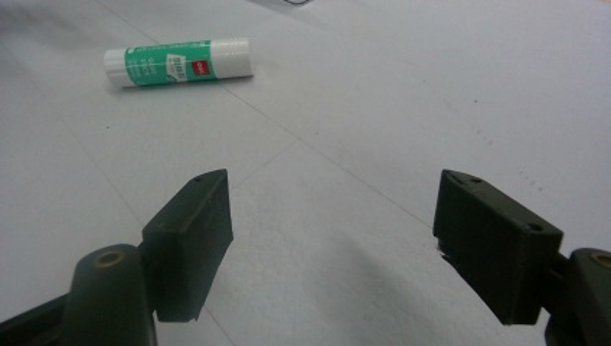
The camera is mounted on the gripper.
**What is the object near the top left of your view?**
It's a glue stick lying on its side.

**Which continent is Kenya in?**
Africa

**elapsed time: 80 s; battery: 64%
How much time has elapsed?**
80 seconds

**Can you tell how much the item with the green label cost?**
No, I can't tell its price from the photo.

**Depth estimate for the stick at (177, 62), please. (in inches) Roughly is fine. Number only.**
8

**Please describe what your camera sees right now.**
I see a white surface marked with thin, faint lines and a few small specks. A white glue stick with a green label lies on it towards the upper left. My two dark gripper fingers are open at the lower left and lower right.

